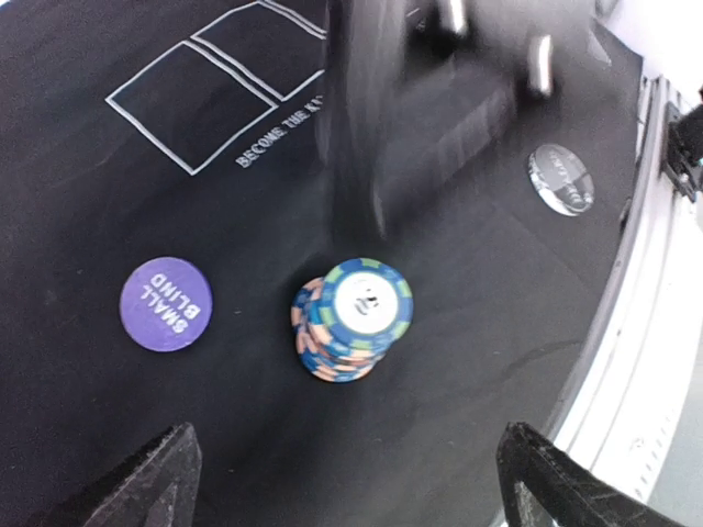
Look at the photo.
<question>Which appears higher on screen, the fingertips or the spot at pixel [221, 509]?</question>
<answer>The fingertips.</answer>
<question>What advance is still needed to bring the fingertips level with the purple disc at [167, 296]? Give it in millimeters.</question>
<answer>80 millimeters.</answer>
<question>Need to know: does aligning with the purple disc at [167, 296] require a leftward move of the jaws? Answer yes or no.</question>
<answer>Yes.</answer>
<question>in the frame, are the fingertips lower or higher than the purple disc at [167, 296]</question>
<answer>Lower.</answer>
